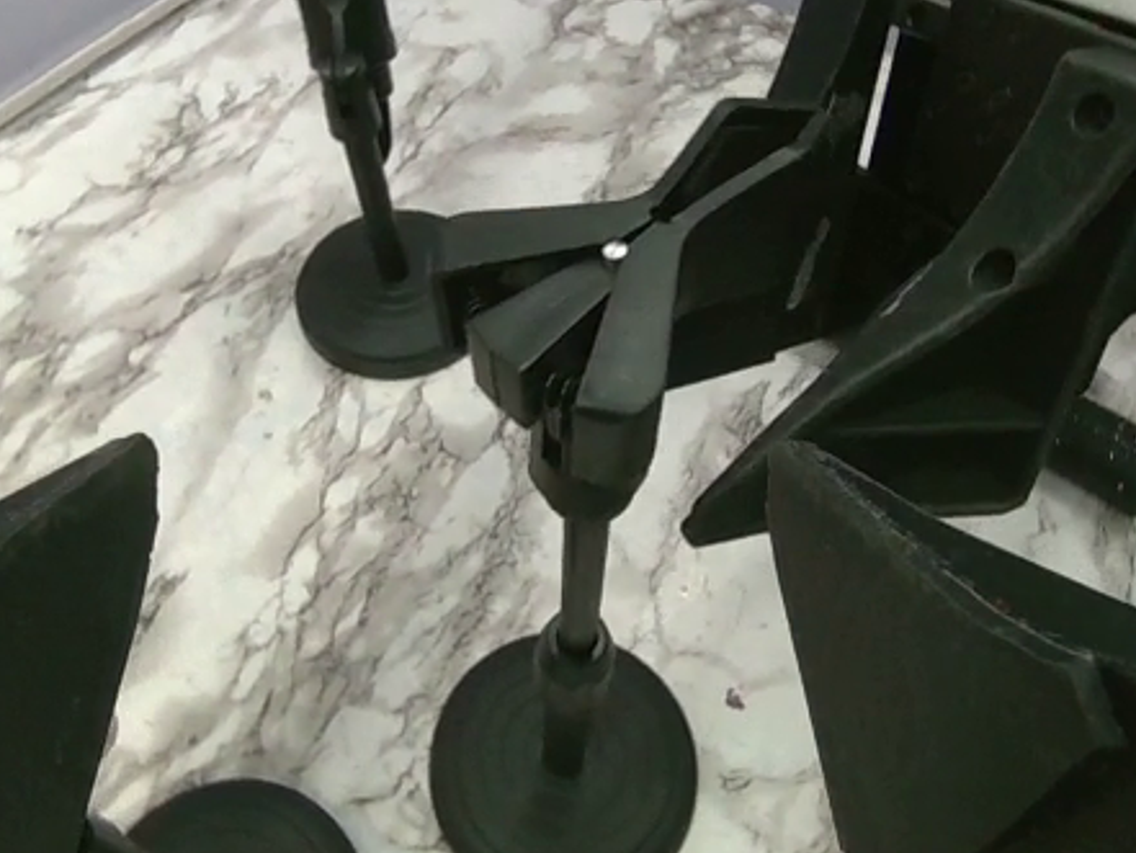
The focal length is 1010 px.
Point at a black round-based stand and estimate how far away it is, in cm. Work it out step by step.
Location: (565, 774)
Opposite edges: (431, 794), (668, 692)
Span in pixels = √((668 - 431)² + (794 - 692)²) = 258 px
Actual span ≈ 10.6 cm
Distance from the camera = focal length × actual span / span in pixels = 1010 × 10.6 / 258 = 41.5 cm
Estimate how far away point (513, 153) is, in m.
0.641
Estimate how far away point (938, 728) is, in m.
0.091
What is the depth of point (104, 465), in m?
0.131
